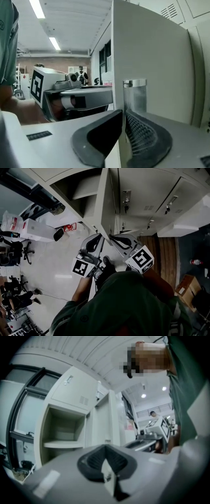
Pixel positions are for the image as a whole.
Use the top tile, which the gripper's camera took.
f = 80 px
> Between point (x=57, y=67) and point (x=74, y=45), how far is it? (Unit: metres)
Best guess: 1.542 m.
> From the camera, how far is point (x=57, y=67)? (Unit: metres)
About 4.122 m from the camera.
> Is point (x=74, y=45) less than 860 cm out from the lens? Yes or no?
Yes
